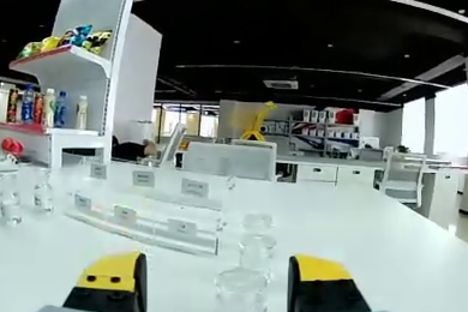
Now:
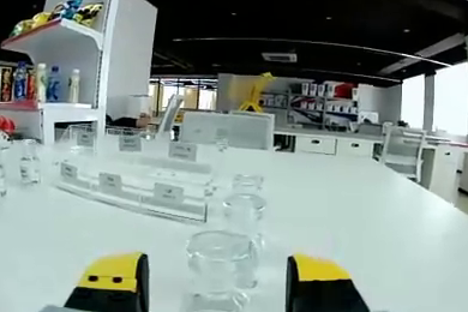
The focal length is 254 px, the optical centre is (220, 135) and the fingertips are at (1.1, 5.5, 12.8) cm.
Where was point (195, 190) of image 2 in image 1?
[206, 224]
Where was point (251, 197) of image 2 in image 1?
[263, 238]
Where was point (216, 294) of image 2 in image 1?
out of view
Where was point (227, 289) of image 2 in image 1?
out of view
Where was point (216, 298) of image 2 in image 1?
out of view
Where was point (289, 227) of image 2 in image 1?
[294, 249]
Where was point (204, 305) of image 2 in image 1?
out of view
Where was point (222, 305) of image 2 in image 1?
out of view
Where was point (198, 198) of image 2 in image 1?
[210, 232]
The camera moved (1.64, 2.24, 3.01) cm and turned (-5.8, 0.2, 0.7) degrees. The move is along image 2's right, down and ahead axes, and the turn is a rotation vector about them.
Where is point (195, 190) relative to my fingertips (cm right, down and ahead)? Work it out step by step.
In image 1: (206, 224)
Lens distortion: too large to triangulate
Depth by eye: about 38.0 cm
Right of the camera: about -3.9 cm
Down from the camera: about 8.4 cm
From the fingertips = (right, down, depth) - fingertips = (-3.9, 8.4, 38.0) - (1.1, 5.5, 12.8) = (-5.0, 2.9, 25.2) cm
Between the fingers? no
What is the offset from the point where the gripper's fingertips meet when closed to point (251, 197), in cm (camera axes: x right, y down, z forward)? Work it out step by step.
In image 1: (263, 238)
Lens distortion: too large to triangulate
Depth by eye: about 21.5 cm
Right of the camera: about 2.7 cm
Down from the camera: about 5.4 cm
From the fingertips = (right, down, depth) - fingertips = (2.7, 5.4, 21.5) - (1.1, 5.5, 12.8) = (1.6, -0.1, 8.7) cm
Between the fingers? no
